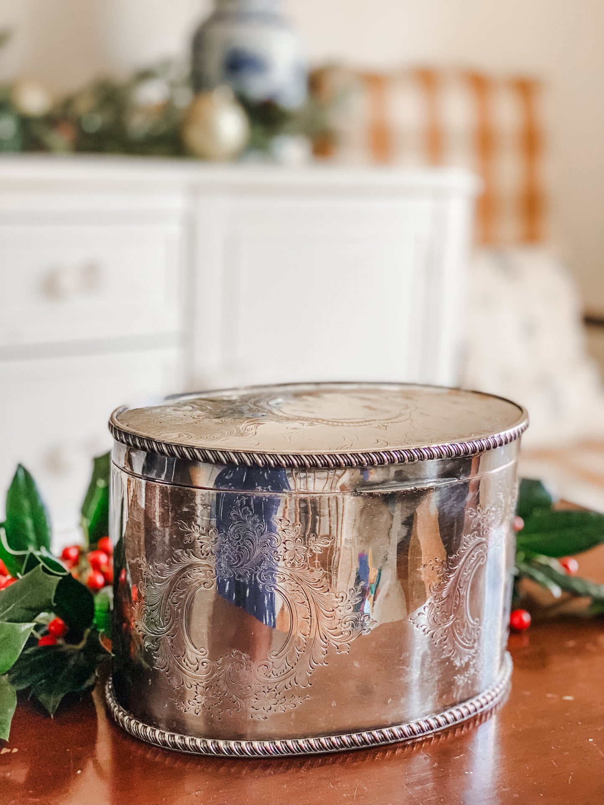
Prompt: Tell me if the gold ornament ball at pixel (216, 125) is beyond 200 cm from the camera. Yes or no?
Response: No

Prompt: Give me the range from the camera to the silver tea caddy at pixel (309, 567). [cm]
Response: 51.9 cm

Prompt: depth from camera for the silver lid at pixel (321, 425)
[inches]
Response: 21.9 in

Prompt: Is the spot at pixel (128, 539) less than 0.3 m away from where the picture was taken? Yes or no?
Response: No

